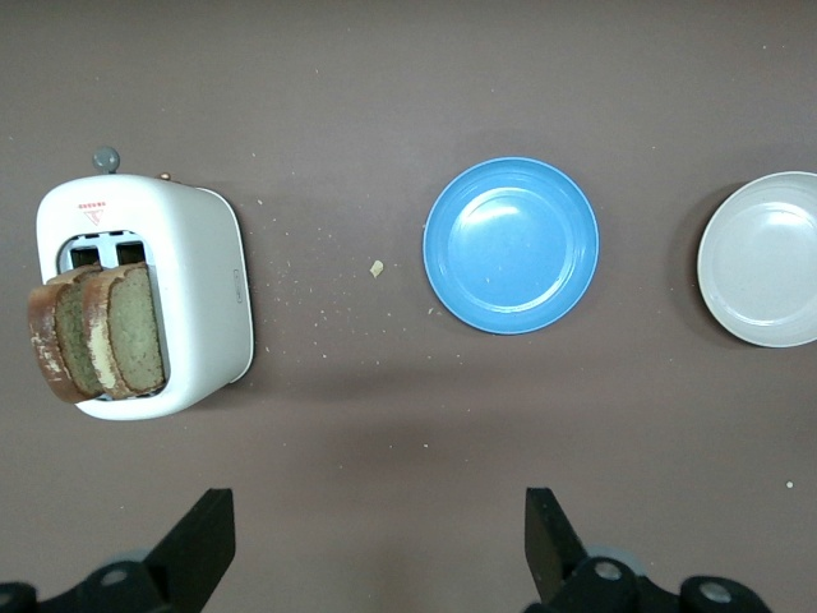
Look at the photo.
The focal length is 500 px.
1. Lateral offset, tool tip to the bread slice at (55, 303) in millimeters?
264 mm left.
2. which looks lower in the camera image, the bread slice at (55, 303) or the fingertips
The fingertips.
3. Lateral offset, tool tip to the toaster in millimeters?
253 mm left.
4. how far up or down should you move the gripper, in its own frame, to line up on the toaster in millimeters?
118 mm up.
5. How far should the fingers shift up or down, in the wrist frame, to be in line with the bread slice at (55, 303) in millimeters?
50 mm up.
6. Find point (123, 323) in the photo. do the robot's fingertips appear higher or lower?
Lower.
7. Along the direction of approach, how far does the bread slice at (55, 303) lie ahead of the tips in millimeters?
About 216 mm.
